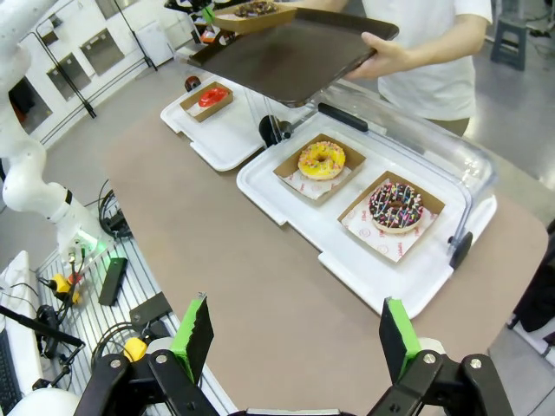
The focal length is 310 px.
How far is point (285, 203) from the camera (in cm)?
60.6
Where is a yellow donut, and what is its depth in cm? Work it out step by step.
Position in the image: (323, 159)
Endpoints: (299, 160), (344, 160)
Apparent size = 344 - 299 = 45 px
Actual size: about 9.0 cm
Depth = focal length * actual size / apparent size = 310 * 9.0 / 45 = 62.0 cm
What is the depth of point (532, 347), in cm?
94.0
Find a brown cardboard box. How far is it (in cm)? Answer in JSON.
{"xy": [186, 104], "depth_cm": 93.6}
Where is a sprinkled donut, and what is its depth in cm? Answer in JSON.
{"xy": [395, 203], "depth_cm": 49.9}
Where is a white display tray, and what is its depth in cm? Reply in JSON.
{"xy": [413, 281], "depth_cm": 44.8}
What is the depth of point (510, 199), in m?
0.473
